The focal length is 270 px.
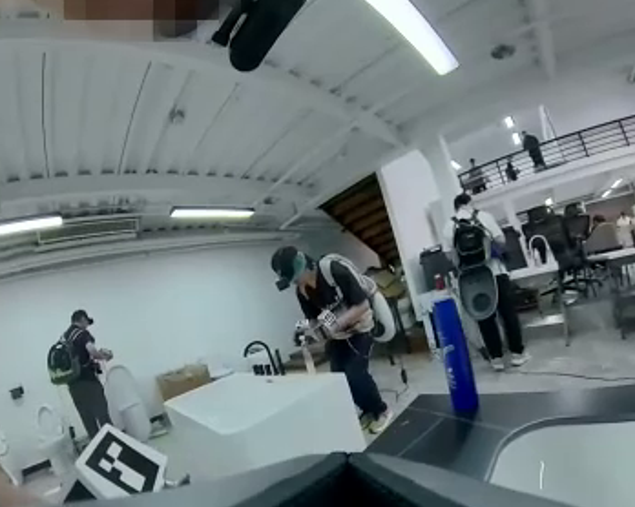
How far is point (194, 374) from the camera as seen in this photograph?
10.420ft

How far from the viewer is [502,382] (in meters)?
1.688

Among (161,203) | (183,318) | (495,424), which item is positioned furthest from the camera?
(183,318)

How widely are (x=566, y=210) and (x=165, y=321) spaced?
5.702 meters

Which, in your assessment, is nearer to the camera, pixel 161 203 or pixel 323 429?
pixel 323 429

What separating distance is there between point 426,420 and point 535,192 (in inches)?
319.55

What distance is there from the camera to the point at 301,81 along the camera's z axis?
228.0 centimetres

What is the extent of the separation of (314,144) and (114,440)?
351.3 cm

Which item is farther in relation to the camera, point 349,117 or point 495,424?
point 349,117

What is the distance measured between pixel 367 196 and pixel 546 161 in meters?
5.530

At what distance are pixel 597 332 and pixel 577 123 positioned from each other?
6374 mm

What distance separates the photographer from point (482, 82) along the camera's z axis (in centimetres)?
255.4

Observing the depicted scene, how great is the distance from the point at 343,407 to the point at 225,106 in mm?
2566

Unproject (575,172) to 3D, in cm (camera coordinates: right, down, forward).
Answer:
(617.1, -241.7, 525.2)

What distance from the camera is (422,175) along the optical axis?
14.652 feet

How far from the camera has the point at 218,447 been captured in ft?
3.551

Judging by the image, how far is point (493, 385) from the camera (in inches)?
66.37

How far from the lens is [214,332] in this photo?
4.370 meters

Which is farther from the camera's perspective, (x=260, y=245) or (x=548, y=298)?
(x=260, y=245)

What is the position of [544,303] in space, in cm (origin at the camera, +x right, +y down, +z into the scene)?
(257.3, 44.4, 250.2)

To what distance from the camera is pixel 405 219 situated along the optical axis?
379.7 centimetres

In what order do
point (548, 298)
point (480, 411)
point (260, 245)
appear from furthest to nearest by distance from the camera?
point (260, 245) > point (548, 298) > point (480, 411)

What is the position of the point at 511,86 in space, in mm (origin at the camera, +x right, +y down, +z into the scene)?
(1935, -1887, 2418)
